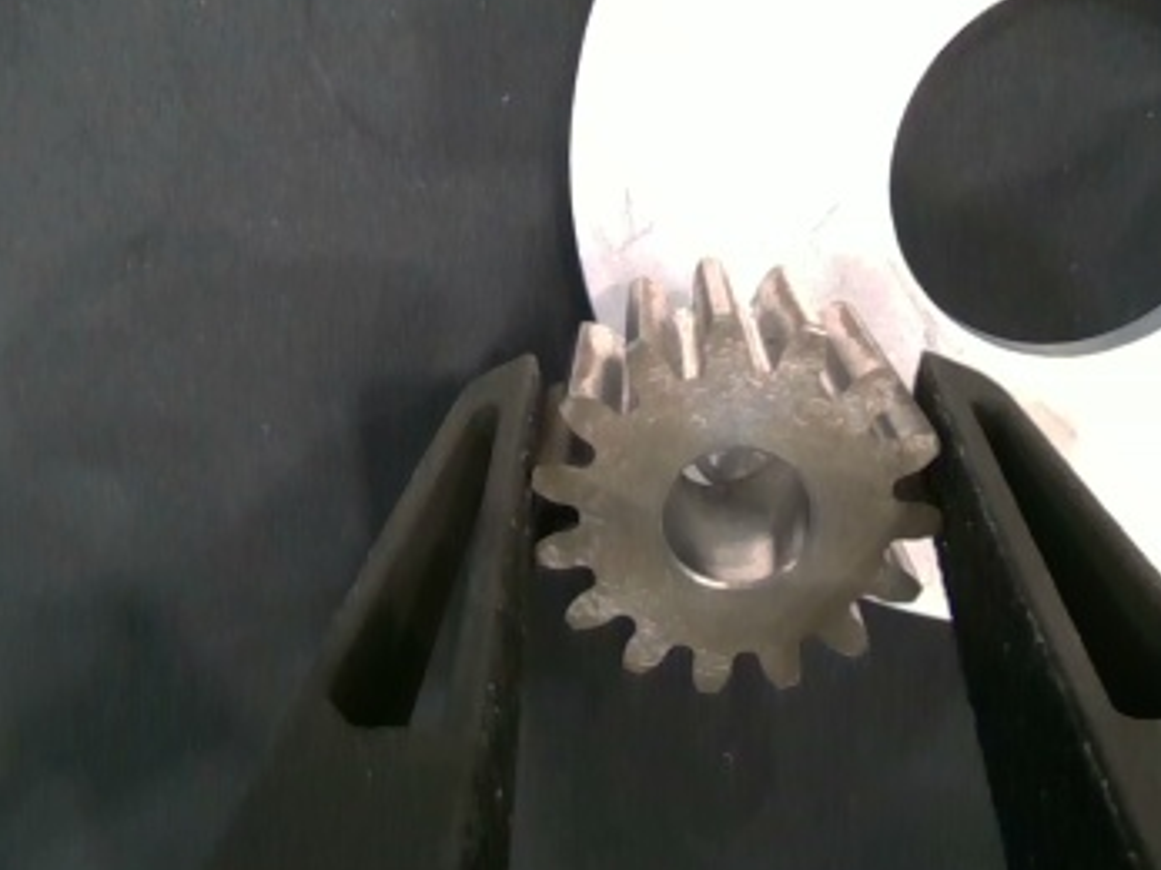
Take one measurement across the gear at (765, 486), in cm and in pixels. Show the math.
Actual span: about 3.8 cm
Edge pixels: (569, 431), (932, 534)
Span in pixels = sqrt((932 - 569)^2 + (534 - 431)^2) = 377 px
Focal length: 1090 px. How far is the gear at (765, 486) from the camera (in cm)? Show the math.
Depth = focal length * actual span / span in pixels = 1090 * 3.8 / 377 = 11.0 cm
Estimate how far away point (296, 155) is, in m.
0.158
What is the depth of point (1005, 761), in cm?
9.1
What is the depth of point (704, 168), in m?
0.147
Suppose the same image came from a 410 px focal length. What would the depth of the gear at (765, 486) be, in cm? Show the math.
Depth = focal length * actual span / span in pixels = 410 * 3.8 / 377 = 4.1 cm
